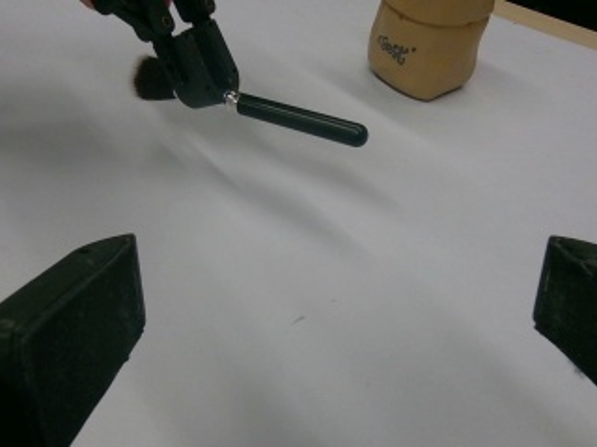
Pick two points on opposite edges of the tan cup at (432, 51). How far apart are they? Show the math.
Physical size ≈ 8.1 cm
Opposite edges: (368, 51), (476, 51)
Size in pixels = 476 − 368 = 108 px
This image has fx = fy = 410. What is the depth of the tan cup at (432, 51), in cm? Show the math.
Depth = focal length × physical size ÷ size in pixels = 410 × 8.1 ÷ 108 = 30.8 cm
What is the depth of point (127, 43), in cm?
37.6
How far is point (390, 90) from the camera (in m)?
0.322
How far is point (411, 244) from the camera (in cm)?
21.9
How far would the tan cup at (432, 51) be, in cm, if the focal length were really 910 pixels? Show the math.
Depth = focal length × physical size ÷ size in pixels = 910 × 8.1 ÷ 108 = 68.2 cm
